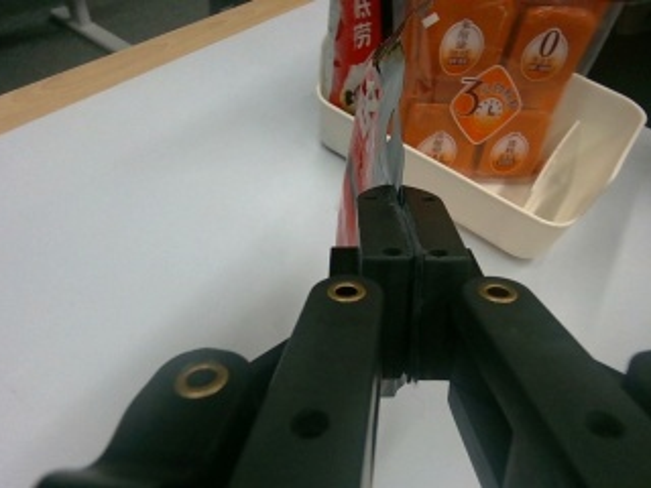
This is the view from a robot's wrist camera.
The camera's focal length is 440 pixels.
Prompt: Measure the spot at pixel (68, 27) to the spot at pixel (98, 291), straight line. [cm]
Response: Approx. 185.9 cm

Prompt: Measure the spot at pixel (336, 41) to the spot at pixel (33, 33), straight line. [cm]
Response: Approx. 182.6 cm

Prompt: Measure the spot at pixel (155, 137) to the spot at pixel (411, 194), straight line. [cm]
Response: Approx. 30.6 cm

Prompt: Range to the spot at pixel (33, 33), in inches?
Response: Approx. 66.1 in

